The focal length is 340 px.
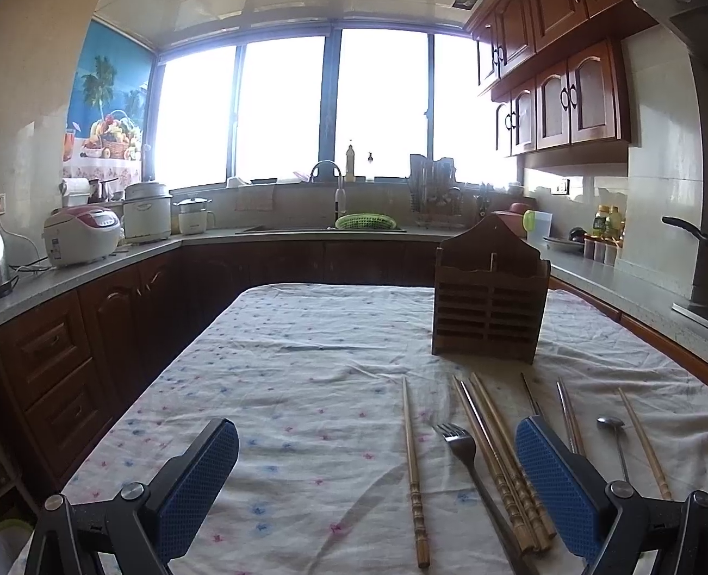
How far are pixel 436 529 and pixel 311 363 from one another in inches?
11.45

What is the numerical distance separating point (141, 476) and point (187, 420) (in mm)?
95

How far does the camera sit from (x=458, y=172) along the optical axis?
223.8 cm

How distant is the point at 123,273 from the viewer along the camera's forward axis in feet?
3.76

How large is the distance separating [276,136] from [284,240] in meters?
1.09

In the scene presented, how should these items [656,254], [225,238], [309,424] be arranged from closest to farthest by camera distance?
[309,424] < [656,254] < [225,238]

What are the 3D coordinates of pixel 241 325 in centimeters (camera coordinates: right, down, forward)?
(-20.5, 6.5, 58.8)

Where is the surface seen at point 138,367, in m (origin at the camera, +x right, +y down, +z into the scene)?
(-0.947, 0.316, 1.222)

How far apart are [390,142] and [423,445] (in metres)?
2.26

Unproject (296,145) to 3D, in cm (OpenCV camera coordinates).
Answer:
(-41.9, -101.2, 223.3)

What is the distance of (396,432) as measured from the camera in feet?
1.00

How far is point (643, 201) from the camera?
2.737 feet

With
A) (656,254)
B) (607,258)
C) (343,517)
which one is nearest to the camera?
(343,517)

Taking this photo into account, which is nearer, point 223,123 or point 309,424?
point 309,424

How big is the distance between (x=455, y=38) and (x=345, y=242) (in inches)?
76.09

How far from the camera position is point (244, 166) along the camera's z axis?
228.2cm

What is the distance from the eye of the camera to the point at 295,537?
185mm

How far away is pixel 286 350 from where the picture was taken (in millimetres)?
487

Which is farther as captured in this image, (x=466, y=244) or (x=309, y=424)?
(x=466, y=244)

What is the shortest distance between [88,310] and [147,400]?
910mm

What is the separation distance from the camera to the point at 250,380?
0.40 m

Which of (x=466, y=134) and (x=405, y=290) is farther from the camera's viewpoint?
(x=466, y=134)

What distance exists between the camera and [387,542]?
181 mm
